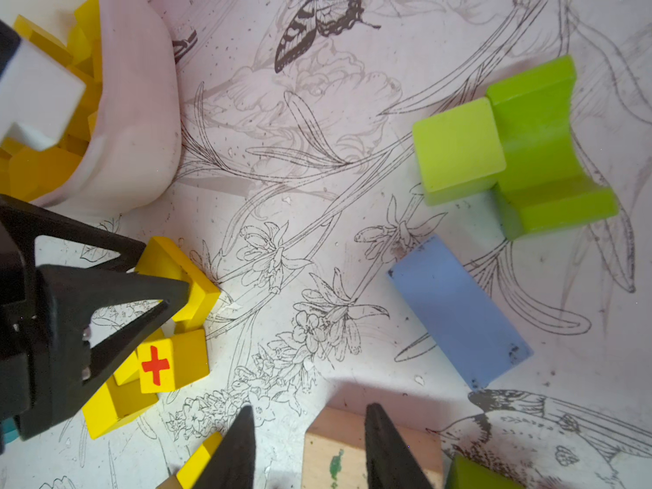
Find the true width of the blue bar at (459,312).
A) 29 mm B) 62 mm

A

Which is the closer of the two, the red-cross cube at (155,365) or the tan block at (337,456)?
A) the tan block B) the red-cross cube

A

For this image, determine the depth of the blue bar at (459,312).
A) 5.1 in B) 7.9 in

A

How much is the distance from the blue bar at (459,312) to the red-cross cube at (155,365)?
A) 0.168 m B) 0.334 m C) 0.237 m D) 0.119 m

A

